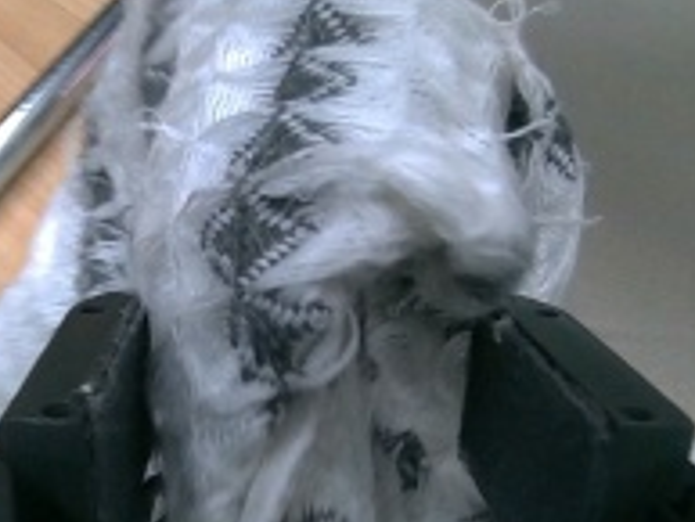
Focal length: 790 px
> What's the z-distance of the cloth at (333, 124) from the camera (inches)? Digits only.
3.2
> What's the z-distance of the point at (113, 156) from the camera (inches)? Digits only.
4.1
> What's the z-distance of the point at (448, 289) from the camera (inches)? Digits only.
3.4
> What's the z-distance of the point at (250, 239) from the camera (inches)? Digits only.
3.1
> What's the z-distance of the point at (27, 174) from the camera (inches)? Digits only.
6.4
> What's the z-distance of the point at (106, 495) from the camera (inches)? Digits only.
2.8
